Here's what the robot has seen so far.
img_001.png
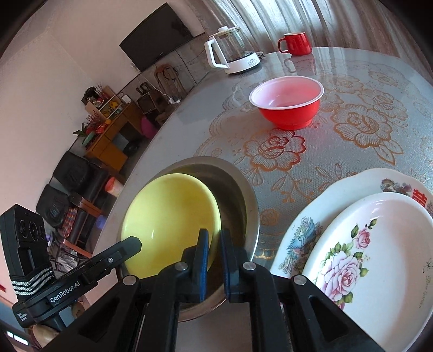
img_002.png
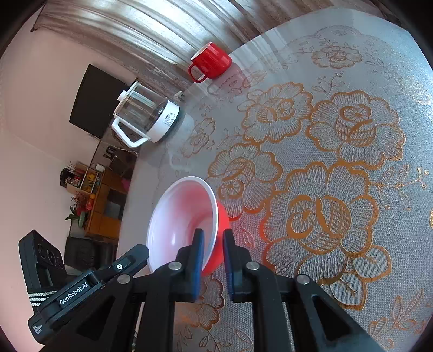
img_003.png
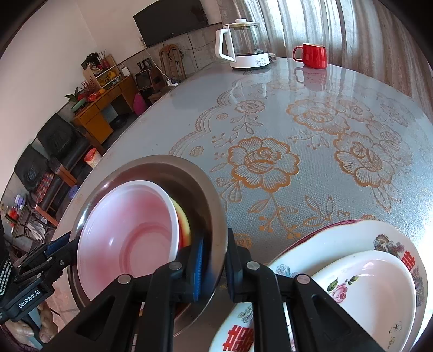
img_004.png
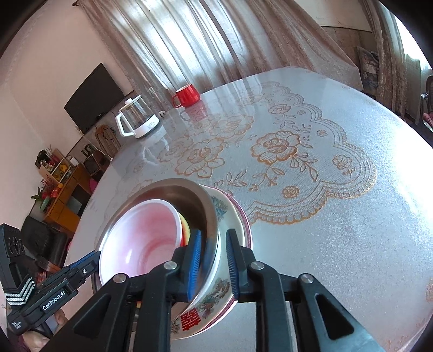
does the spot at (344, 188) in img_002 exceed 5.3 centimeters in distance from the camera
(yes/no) yes
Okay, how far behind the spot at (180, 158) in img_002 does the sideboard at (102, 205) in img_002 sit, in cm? 194.5 centimeters
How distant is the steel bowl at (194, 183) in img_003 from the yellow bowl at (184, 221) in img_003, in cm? 3.2 centimeters
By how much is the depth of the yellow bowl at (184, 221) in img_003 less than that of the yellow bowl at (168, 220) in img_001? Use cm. 7.1 centimeters
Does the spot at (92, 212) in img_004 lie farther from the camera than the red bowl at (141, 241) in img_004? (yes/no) yes
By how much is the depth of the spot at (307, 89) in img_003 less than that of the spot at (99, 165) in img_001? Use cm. 184.2 centimeters
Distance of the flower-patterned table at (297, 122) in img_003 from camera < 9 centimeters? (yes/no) no
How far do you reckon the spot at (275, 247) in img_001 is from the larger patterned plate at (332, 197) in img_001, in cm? 7.2 centimeters
